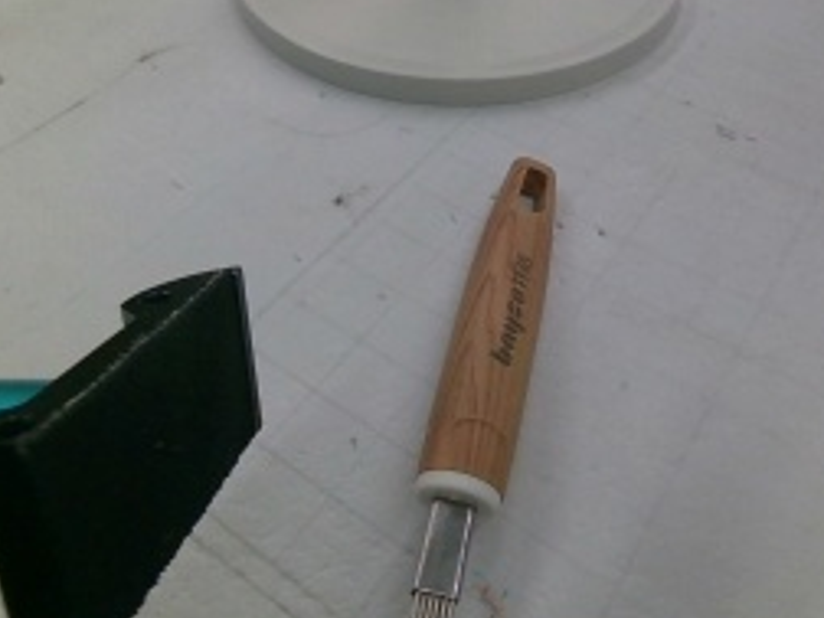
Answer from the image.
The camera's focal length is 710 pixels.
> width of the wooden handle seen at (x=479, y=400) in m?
The physical width of the wooden handle seen at (x=479, y=400) comes out to 0.022 m.
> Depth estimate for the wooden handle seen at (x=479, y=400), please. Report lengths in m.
The estimated depth of the wooden handle seen at (x=479, y=400) from the camera is 0.171 m.
